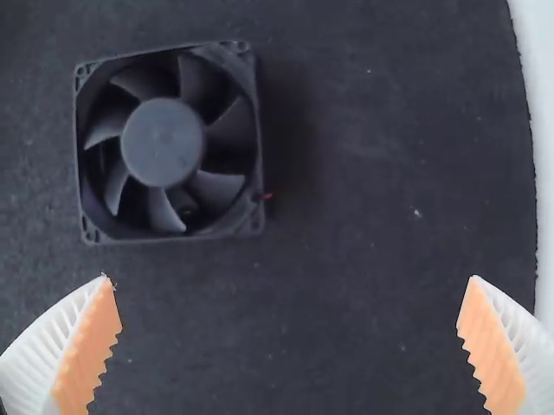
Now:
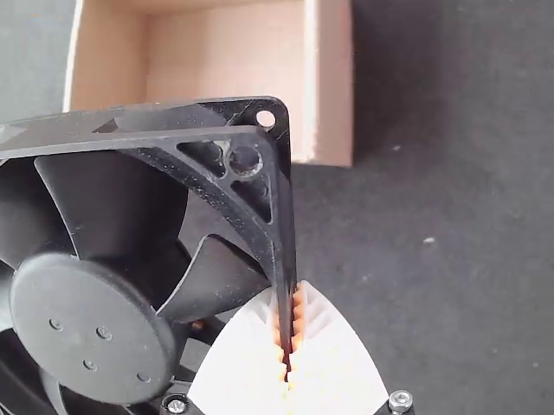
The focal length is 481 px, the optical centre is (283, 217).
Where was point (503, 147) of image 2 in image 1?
[32, 122]
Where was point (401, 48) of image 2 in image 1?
out of view
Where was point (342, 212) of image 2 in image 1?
out of view
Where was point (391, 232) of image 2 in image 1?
out of view
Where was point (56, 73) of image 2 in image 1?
out of view
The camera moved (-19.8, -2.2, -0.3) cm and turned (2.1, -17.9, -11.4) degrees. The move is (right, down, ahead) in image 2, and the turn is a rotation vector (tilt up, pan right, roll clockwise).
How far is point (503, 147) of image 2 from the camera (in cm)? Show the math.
Match in image 1: (32, 122)
Lens distortion: too large to triangulate
Depth ≈ 27.8 cm
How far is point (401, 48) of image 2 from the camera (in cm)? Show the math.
Match in image 1: out of view, so can't triangulate
Depth ≈ 29.7 cm
